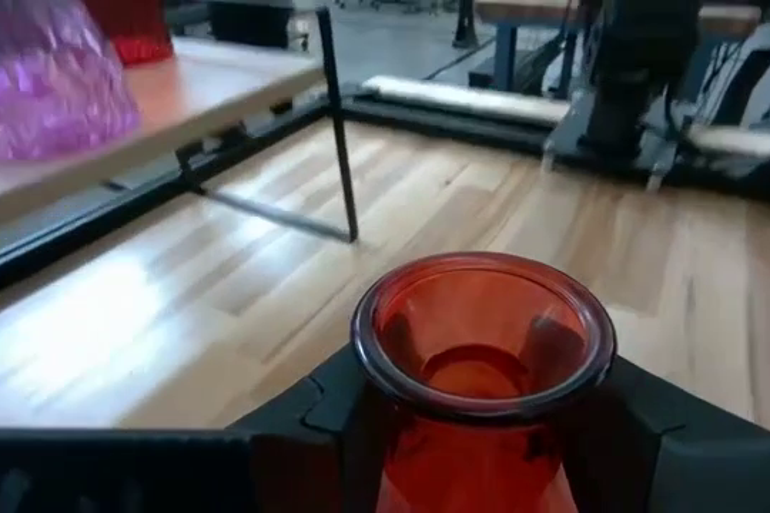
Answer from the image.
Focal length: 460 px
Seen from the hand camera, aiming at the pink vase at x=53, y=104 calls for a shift up.
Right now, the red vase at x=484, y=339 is 1.4 centimeters from the gripper tips.
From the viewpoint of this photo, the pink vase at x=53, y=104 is 18.3 centimeters away.
